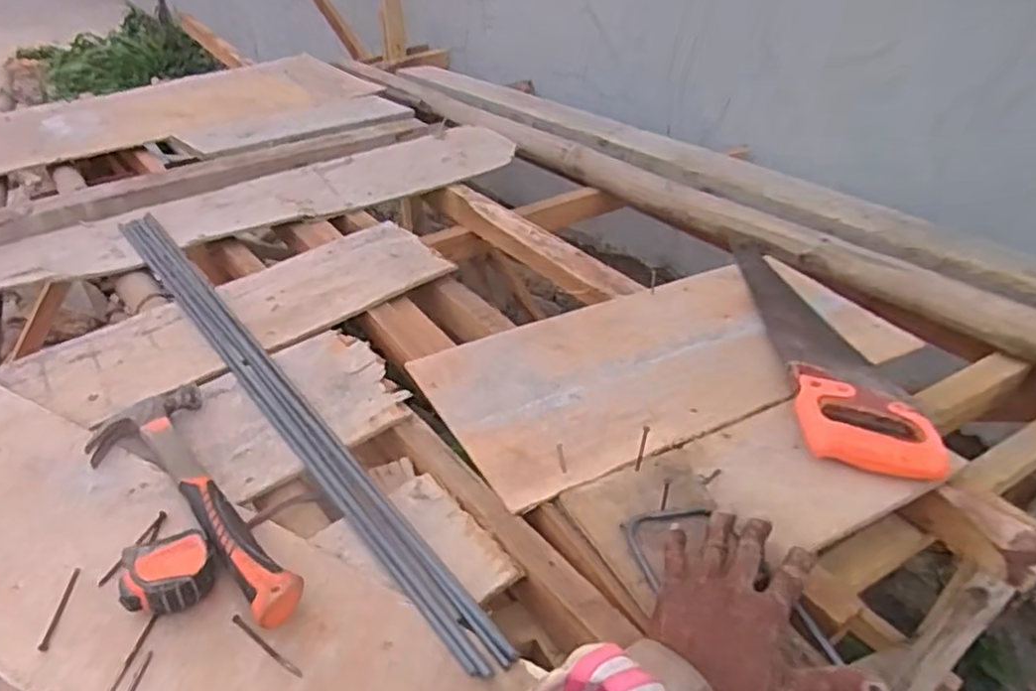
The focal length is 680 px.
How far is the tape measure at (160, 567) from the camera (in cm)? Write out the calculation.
Opposite edges: (119, 573), (215, 573)
Real size parallel to the image plane ~ 7.7 cm
Size in the image = 215 - 119 = 96 px
Depth = focal length * real size / size in the image = 680 * 7.7 / 96 = 54.5 cm
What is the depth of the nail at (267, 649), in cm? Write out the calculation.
Opposite edges: (232, 615), (301, 677)
Real size parallel to the image plane ~ 7.0 cm
Size in the image = sqrt((301 - 232)**2 + (677 - 615)**2) = 93 px
Depth = focal length * real size / size in the image = 680 * 7.0 / 93 = 51.2 cm
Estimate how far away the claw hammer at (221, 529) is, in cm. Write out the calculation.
Opposite edges: (144, 399), (269, 628)
Real size parallel to the image plane ~ 23.5 cm
Size in the image = sqrt((269 - 144)**2 + (628 - 399)**2) = 261 px
Depth = focal length * real size / size in the image = 680 * 23.5 / 261 = 61.2 cm
